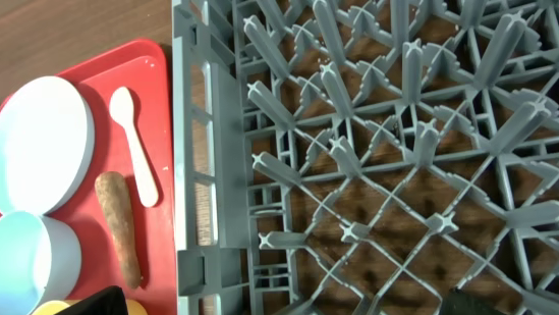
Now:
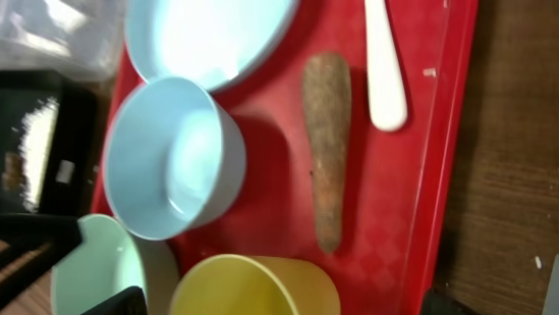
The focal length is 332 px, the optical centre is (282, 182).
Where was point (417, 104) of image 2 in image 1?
[164, 186]
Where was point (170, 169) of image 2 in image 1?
[34, 272]
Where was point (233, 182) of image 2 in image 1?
[70, 265]
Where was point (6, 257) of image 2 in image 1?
out of view
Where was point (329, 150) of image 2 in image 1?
[117, 227]
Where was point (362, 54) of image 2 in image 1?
[131, 165]
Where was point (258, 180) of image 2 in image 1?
[92, 259]
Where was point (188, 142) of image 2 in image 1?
[44, 249]
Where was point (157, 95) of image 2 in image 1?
[8, 224]
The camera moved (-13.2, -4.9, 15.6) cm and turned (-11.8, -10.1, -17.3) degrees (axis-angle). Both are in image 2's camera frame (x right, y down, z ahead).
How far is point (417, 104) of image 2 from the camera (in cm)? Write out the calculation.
In image 1: (164, 186)
Lens distortion: small
Without the rotation = (164, 186) rotated by (11.8, 10.1, 17.3) degrees = (238, 93)
Parallax in x = 238 - 417 = -179 px
Pixels from centre = 238 - 282 = -44 px
Depth = (focal length * move right - pixels from centre * move ahead) / parallax = (332 * (-13.2) - (-44) * 15.6) / (-179) = (-4382.4 - (-686.4)) / (-179) = -3696 / (-179) = 20.6 cm
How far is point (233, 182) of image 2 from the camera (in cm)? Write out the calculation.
In image 1: (70, 265)
Lens distortion: small
Without the rotation = (70, 265) rotated by (11.8, 10.1, 17.3) degrees = (142, 140)
Parallax in x = 142 - 233 = -91 px
Pixels from centre = 142 - 282 = -140 px
Depth = (focal length * move right - pixels from centre * move ahead) / parallax = (332 * (-13.2) - (-140) * 15.6) / (-91) = (-4382.4 - (-2184)) / (-91) = -2198.4 / (-91) = 24.2 cm
